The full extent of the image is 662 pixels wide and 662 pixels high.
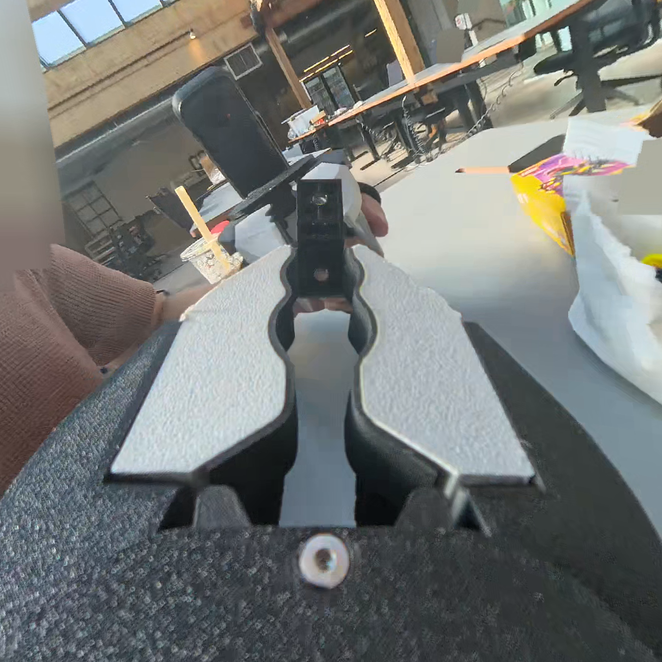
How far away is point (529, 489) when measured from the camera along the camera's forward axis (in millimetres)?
66

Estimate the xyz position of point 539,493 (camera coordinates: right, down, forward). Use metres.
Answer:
(0.032, 0.024, 0.065)

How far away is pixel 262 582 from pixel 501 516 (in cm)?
3.4

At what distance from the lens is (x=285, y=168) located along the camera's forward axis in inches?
11.20

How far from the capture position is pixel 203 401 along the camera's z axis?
0.248ft

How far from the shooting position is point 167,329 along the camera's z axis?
9.0 centimetres

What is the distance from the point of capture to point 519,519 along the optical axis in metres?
0.062

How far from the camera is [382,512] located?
0.794 ft

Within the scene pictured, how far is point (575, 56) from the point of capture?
2022 mm

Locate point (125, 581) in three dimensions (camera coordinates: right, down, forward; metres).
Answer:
(-0.024, 0.029, 0.051)

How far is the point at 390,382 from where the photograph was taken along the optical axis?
81 mm

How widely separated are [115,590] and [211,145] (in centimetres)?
26.7

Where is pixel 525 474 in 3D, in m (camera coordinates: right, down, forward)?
(0.031, 0.022, 0.067)

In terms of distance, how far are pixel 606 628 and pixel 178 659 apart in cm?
4.6

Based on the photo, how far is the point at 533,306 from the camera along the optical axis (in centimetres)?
31.5
